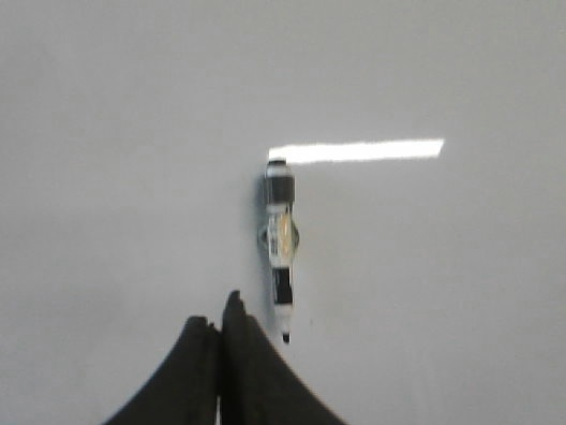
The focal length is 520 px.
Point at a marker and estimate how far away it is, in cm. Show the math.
Pixel: (279, 181)
Edge pixels: (277, 160), (287, 342)
Span in pixels = √((287 - 277)² + (342 - 160)²) = 182 px
Real span ≈ 13.1 cm
Distance from the camera = focal length · real span / span in pixels = 520 · 13.1 / 182 = 37.4 cm
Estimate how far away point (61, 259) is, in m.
0.40
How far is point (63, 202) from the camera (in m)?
0.40
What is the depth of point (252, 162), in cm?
39.4
